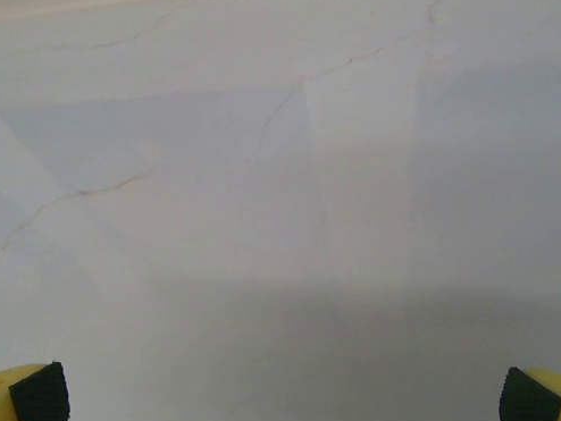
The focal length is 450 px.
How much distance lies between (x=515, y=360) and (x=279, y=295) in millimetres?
94

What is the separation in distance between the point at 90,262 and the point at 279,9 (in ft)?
0.797

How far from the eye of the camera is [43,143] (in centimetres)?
30.0

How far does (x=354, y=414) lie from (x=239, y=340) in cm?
5.5

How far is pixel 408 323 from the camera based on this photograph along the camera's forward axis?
0.175m

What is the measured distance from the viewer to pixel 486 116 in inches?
9.40

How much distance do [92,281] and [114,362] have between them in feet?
0.155

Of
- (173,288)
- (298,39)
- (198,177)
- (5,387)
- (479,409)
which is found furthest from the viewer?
(298,39)

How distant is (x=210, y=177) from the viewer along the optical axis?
24.8 centimetres

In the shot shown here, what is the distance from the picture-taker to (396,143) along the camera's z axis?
9.39 inches

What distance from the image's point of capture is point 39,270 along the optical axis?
22.9 centimetres

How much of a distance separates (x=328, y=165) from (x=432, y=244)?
2.77 inches

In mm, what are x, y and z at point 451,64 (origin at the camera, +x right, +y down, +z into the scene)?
(103, -88, 272)

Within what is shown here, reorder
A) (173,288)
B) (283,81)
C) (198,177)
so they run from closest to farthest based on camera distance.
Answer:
1. (173,288)
2. (198,177)
3. (283,81)

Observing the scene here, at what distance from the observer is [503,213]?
19.9cm

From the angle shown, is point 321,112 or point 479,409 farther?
point 321,112

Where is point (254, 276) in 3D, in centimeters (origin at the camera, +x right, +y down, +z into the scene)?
(-1.2, 3.0, 20.3)

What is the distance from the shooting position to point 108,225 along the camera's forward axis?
24.0 cm

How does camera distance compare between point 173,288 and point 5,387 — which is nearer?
point 5,387

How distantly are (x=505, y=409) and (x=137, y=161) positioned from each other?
23.3 centimetres

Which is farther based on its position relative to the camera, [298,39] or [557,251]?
[298,39]

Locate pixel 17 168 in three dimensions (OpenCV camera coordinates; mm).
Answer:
(-172, -27, 288)

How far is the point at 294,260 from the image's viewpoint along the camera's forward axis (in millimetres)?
204
